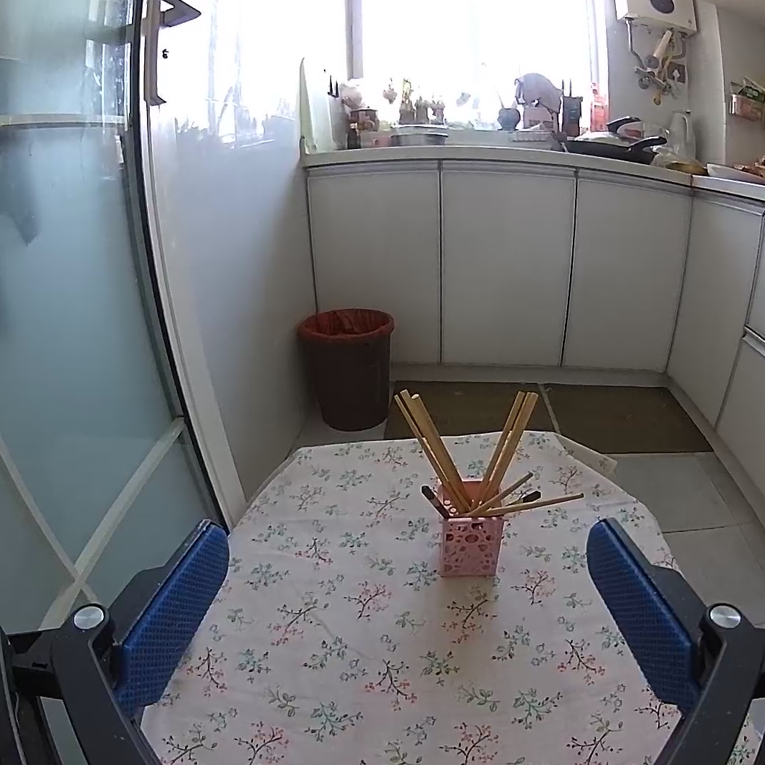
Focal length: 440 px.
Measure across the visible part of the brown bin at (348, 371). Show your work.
Real size ≈ 37.7 cm
Opposite edges: (339, 431), (346, 308)
Apparent size = sqrt((346 - 339)^2 + (431 - 308)^2) = 123 px
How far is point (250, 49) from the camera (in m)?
0.71
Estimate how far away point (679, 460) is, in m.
1.10
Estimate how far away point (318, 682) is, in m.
0.39
